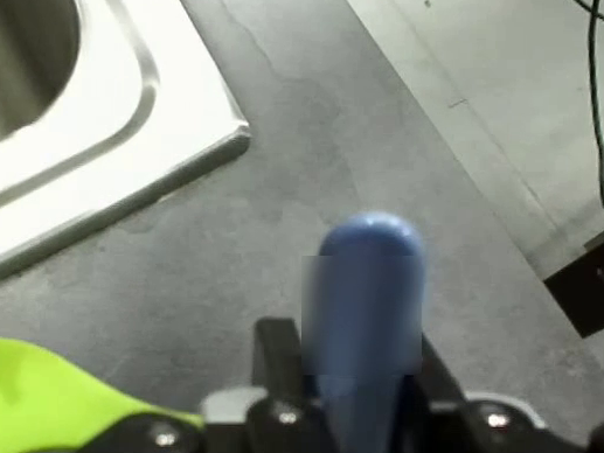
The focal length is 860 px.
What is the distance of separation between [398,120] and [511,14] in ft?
4.191

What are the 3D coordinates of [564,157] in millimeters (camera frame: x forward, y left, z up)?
(1442, -411, 107)

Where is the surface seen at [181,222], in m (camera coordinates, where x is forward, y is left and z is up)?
(0.293, 0.042, 0.001)

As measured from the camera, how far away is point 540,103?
4.821ft

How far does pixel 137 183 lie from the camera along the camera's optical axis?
289 millimetres

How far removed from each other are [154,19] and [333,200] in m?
0.094

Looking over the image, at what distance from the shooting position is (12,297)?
0.890 ft

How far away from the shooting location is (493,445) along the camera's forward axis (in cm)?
12.2

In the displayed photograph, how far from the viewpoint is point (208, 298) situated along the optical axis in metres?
0.285

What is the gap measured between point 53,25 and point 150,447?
278 mm

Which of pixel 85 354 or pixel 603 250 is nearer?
pixel 85 354

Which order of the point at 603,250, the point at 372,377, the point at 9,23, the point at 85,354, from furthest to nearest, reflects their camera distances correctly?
the point at 603,250 > the point at 9,23 > the point at 85,354 > the point at 372,377

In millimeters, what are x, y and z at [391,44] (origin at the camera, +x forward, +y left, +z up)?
(1453, -141, 293)

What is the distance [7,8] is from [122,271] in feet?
0.643

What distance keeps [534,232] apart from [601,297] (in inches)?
22.88

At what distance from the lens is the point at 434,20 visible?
1.487 metres

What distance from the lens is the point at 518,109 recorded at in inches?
57.37

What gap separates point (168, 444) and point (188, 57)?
219 mm

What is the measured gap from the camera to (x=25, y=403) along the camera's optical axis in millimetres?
173

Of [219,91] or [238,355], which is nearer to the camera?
[238,355]

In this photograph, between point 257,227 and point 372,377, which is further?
point 257,227

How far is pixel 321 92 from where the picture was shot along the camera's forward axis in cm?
32.3

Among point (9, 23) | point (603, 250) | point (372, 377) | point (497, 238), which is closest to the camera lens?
point (372, 377)
